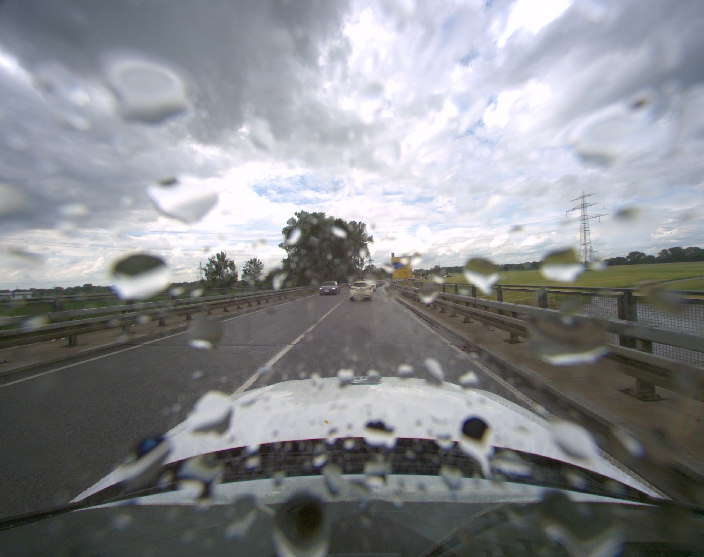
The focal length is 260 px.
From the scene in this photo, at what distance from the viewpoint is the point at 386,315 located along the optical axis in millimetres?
11581

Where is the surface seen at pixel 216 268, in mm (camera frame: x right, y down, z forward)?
(-25536, -1594, 47728)

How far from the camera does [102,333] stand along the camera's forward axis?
25.1 ft

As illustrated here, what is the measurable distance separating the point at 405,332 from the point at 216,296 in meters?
10.9

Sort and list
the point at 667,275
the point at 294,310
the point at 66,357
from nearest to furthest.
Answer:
1. the point at 66,357
2. the point at 294,310
3. the point at 667,275

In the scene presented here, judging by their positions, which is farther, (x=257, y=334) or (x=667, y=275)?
(x=667, y=275)

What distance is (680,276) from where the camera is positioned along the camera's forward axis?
69.3 metres

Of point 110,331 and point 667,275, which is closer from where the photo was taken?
point 110,331

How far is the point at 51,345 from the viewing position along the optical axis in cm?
642

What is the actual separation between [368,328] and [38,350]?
310 inches

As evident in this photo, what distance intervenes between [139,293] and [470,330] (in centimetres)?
1084

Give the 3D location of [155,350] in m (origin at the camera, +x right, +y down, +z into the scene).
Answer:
(-4.60, 1.65, 6.00)

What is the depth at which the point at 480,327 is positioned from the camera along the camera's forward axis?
726 centimetres

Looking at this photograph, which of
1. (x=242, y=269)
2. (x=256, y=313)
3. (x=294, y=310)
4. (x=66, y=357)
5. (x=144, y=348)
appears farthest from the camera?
(x=242, y=269)

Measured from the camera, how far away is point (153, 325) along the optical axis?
361 inches

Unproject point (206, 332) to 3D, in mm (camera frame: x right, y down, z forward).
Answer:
(-4589, 1676, 8056)

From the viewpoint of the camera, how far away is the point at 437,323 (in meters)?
9.05

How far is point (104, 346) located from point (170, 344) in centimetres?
127

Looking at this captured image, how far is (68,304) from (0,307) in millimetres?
1278

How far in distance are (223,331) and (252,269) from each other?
179 feet

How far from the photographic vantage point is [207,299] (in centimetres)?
1138

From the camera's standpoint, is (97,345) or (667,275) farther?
(667,275)

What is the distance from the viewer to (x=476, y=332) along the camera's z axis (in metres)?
6.81
